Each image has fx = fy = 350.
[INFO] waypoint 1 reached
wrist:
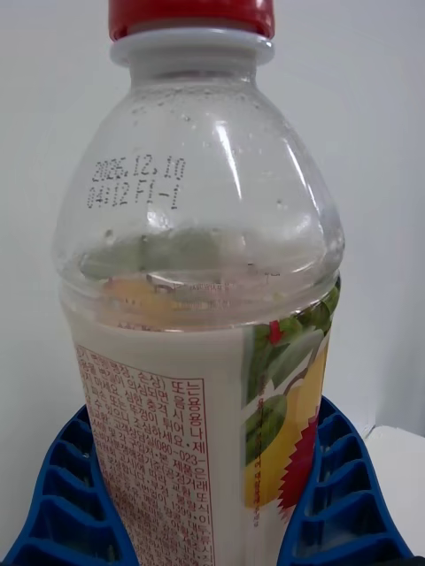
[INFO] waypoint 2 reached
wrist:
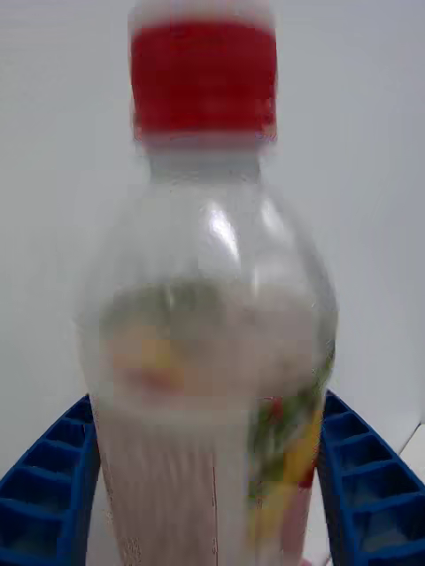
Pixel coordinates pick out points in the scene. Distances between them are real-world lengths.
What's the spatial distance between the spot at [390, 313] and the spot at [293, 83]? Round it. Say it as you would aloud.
thirty-two centimetres
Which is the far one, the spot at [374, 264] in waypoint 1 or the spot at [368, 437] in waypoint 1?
the spot at [368, 437] in waypoint 1
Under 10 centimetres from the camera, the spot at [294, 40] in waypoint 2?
no
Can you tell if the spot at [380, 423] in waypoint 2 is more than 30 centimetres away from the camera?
yes
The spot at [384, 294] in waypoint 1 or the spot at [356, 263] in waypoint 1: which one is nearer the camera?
the spot at [356, 263] in waypoint 1
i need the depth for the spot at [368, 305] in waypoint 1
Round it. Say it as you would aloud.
fifty-five centimetres
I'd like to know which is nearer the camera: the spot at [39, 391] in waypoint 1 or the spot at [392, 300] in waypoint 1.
the spot at [39, 391] in waypoint 1
